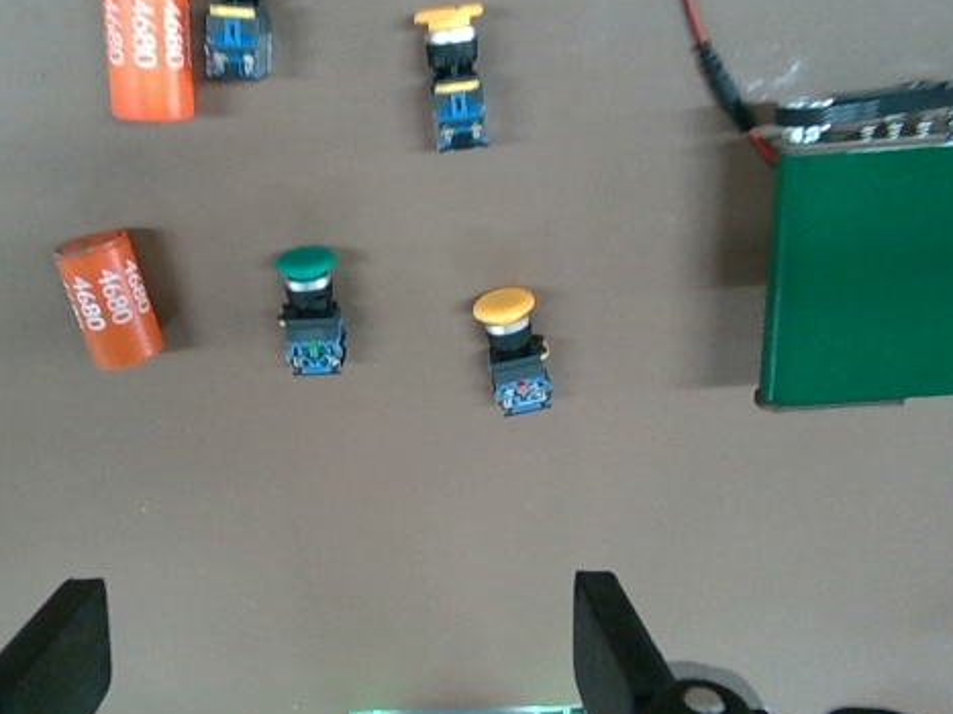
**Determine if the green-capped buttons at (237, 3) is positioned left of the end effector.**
Yes.

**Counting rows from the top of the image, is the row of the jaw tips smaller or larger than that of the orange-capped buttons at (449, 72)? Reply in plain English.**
The row number is larger for the jaw tips.

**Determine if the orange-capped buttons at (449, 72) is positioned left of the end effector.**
No.

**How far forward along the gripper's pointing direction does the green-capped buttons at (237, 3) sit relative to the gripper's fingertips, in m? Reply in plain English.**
The forward offset of the green-capped buttons at (237, 3) from the gripper's fingertips along the approach axis is 0.286 metres.

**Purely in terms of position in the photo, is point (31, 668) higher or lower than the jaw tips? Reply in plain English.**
In the photo, point (31, 668) appears lower than the jaw tips.

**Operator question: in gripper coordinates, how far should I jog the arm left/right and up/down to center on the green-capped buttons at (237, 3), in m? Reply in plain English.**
In the tool frame, pointing the fingers straight at the green-capped buttons at (237, 3) calls for a shift of 0.077 metres to the left and 0.198 metres up.

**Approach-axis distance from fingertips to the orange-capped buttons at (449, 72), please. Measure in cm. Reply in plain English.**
In the pointing direction, the distance still to close between the jaws and the orange-capped buttons at (449, 72) is 29.0 centimetres.

